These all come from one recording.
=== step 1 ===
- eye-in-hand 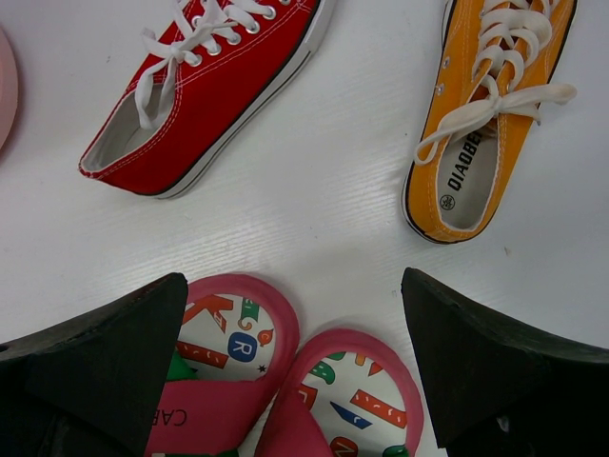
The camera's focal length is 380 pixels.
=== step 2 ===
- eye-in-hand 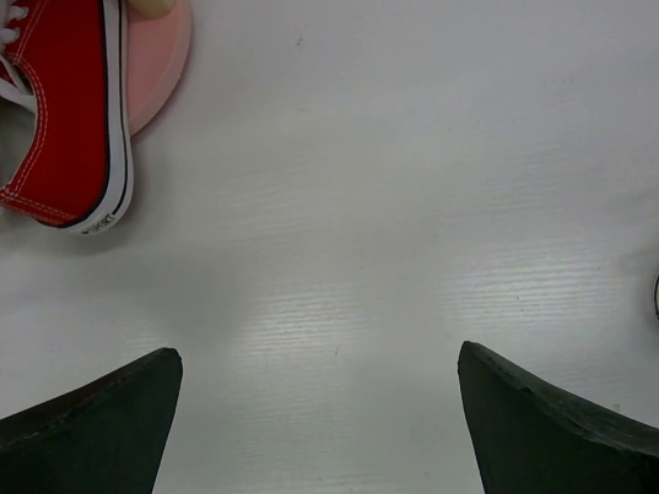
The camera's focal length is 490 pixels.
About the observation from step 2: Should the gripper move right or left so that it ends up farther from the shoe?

right

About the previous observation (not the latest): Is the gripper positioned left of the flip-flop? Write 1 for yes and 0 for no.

1

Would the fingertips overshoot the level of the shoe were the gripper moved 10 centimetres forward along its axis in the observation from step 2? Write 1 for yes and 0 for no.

0

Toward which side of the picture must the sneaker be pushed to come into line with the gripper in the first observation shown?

right

